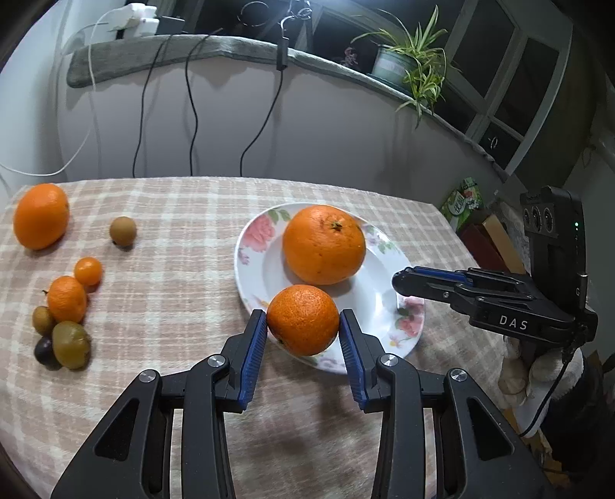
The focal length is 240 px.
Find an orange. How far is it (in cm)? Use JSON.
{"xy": [323, 241], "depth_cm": 17.8}
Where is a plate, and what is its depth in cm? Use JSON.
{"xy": [389, 316], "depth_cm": 20.3}
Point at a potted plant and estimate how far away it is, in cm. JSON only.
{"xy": [419, 76], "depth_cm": 33.6}
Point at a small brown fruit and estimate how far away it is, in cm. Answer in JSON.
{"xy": [122, 231], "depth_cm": 16.5}
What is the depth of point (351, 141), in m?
0.503
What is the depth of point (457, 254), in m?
0.367
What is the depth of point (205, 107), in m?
0.348
